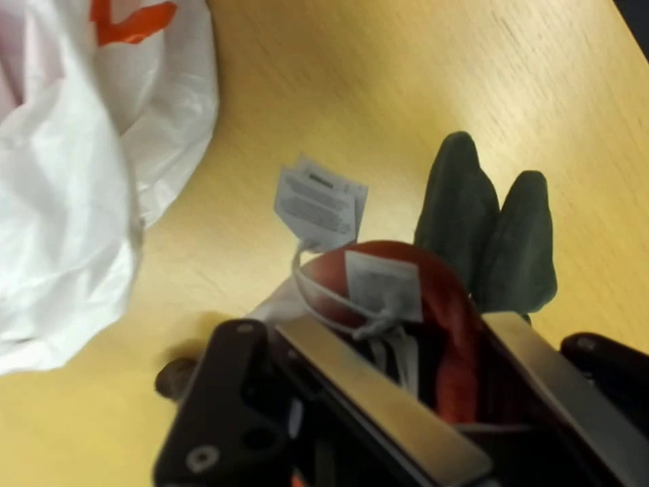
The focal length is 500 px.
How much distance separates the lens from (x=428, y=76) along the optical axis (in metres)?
0.280

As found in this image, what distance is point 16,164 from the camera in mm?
185

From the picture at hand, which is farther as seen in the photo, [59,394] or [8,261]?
[59,394]

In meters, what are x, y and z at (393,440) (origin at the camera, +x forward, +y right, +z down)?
(0.082, 0.011, 0.033)

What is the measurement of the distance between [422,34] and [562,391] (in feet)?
0.746

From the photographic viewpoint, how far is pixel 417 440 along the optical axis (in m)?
0.080

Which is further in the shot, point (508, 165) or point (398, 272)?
point (508, 165)

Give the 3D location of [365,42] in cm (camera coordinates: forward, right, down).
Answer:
(27.4, 2.3, -11.1)

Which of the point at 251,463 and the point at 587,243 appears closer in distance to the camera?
the point at 251,463

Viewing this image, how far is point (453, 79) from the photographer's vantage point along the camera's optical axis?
0.917 ft

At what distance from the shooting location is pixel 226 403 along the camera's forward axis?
9.5 cm

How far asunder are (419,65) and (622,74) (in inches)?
4.51

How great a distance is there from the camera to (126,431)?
426mm

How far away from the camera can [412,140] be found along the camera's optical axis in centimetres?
29.7

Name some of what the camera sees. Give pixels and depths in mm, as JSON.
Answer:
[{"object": "radish", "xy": [451, 291], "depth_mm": 125}, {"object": "paper tag", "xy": [320, 203], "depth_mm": 159}]

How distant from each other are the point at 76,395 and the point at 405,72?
13.90 inches

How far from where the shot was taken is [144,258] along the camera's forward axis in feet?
1.138

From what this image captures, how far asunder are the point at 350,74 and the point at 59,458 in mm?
410
